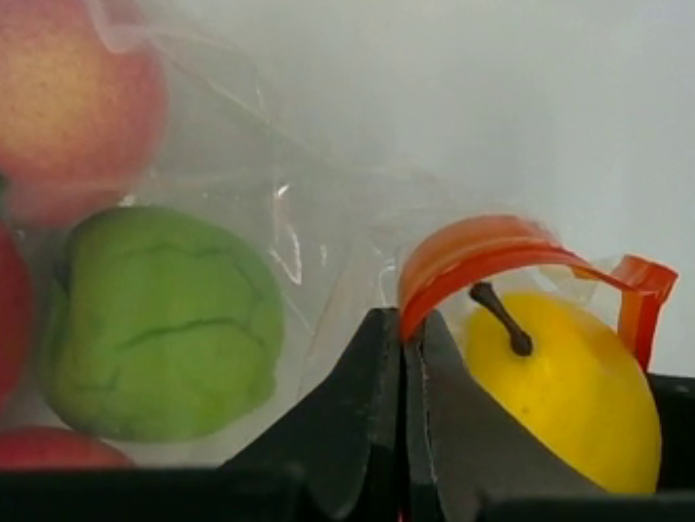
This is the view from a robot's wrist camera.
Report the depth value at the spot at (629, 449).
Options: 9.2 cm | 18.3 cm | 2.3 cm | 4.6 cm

18.3 cm

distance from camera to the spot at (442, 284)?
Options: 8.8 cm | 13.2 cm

13.2 cm

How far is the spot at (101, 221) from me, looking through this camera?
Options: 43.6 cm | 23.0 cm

23.0 cm

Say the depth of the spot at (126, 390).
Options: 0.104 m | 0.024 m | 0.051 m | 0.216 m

0.216 m

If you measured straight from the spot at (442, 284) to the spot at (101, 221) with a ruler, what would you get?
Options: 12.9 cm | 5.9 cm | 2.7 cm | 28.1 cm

12.9 cm

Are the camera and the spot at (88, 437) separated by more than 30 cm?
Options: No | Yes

No

